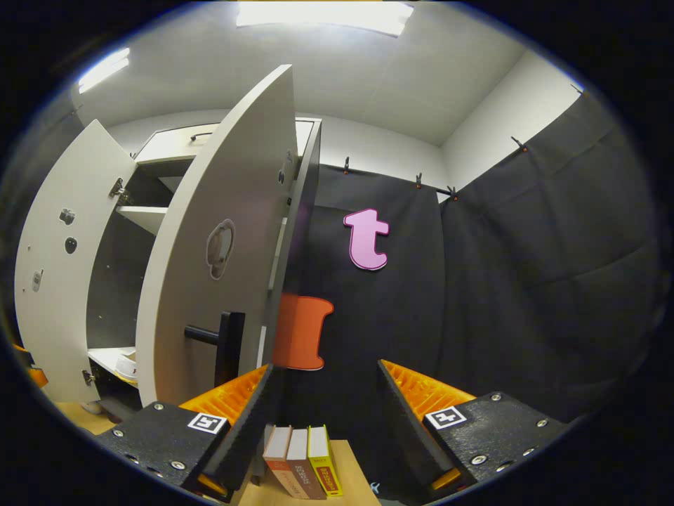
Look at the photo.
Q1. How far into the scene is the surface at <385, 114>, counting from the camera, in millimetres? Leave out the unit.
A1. 1509

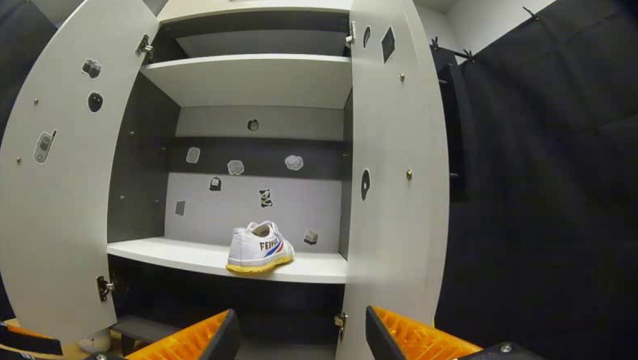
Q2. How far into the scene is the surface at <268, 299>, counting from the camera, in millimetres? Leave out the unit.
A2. 609

